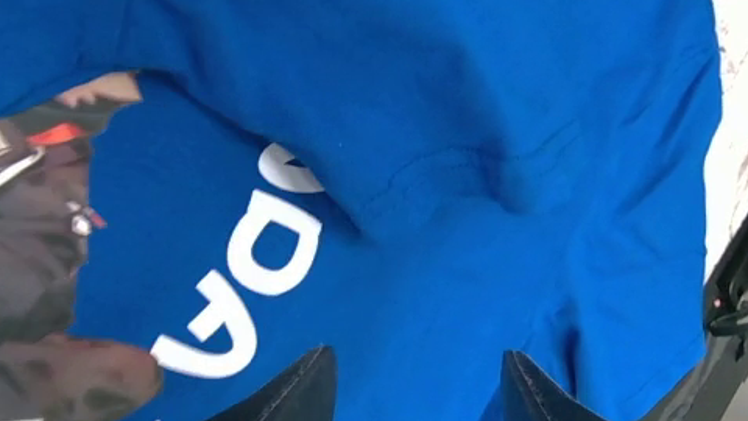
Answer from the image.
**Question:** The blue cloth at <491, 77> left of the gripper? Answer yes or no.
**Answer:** no

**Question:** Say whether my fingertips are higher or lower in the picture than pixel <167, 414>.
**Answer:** higher

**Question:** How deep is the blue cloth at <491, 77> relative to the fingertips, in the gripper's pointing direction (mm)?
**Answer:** 85 mm

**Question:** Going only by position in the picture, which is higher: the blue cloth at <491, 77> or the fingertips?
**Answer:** the blue cloth at <491, 77>

